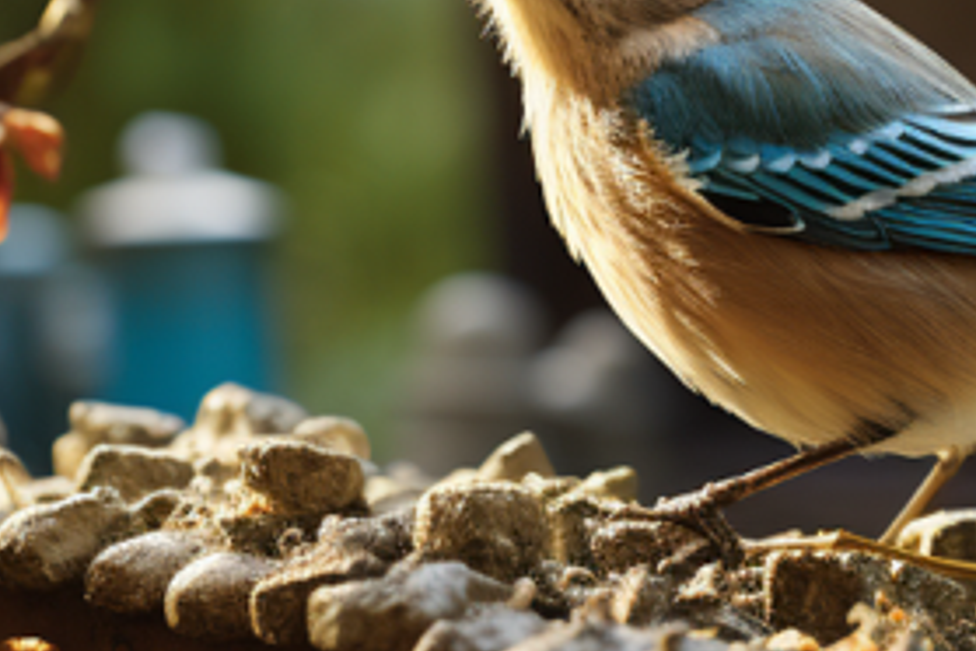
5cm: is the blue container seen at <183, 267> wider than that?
Yep.
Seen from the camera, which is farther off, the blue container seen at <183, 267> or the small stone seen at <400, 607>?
blue container
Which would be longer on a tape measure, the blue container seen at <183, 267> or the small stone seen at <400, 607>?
blue container
